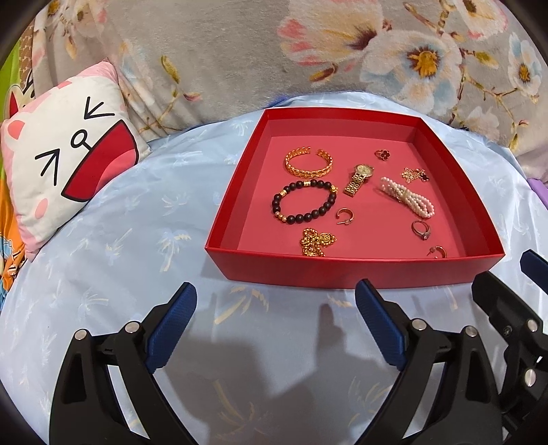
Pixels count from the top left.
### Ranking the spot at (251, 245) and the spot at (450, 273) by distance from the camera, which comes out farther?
the spot at (251, 245)

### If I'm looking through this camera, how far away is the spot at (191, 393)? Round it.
4 in

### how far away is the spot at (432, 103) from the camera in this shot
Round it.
11 in

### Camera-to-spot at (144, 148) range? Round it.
15 in

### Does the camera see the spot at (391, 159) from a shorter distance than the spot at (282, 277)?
no

